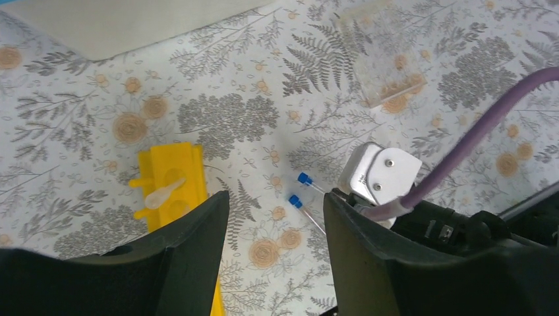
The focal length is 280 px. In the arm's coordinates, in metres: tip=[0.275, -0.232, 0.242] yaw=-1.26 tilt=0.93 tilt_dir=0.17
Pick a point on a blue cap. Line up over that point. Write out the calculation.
Blue cap: at (294, 200)
Spot straight below the gripper: (246, 183)
Error right in the picture ~ 0.064 m
Error up in the picture ~ -0.023 m
Picture right, in the arm's axes = (cos(yaw), sin(yaw)) = (cos(-1.26), sin(-1.26)) = (0.306, -0.952)
Picture up, in the arm's axes = (-sin(yaw), cos(yaw)) = (0.952, 0.306)
Move = error right * picture right + error up * picture up = 0.064 * (0.306, -0.952) + (-0.023) * (0.952, 0.306) = (-0.002, -0.068) m
Target = tip + move = (0.275, -0.232) + (-0.002, -0.068) = (0.273, -0.300) m
Length of the move = sqrt((-0.002)**2 + (-0.068)**2) = 0.068 m
Lined up already (within 0.02 m)? 0.068 >= 0.02, so no
